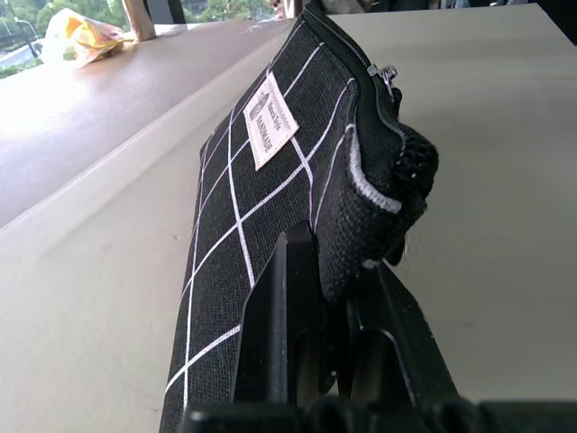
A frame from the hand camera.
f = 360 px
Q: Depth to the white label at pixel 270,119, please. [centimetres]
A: 16 centimetres
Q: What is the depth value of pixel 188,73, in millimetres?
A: 407 millimetres
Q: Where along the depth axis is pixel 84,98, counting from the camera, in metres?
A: 0.37 metres
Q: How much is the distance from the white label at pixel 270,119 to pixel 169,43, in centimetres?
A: 48 centimetres
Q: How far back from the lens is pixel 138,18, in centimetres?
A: 57 centimetres
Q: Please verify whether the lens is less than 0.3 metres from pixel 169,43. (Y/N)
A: N
